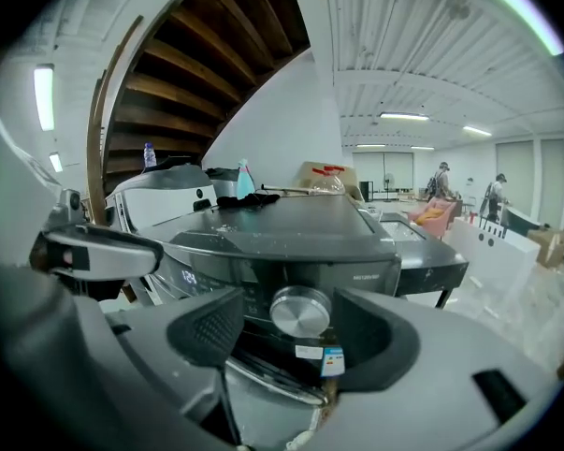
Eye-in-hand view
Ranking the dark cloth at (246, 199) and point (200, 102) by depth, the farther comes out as point (200, 102).
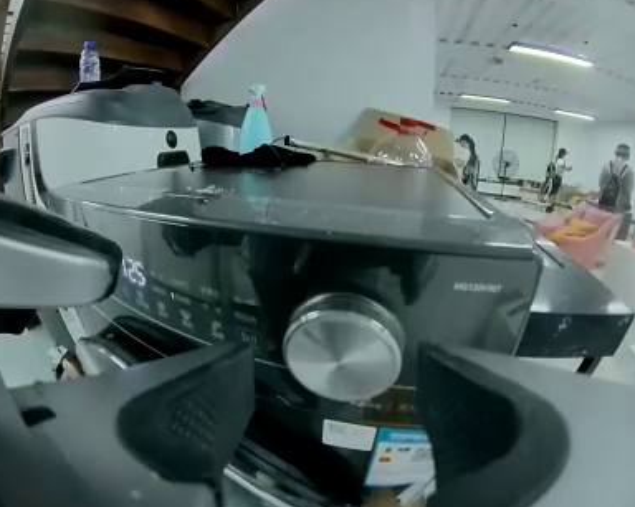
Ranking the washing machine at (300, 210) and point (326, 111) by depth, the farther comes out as point (326, 111).
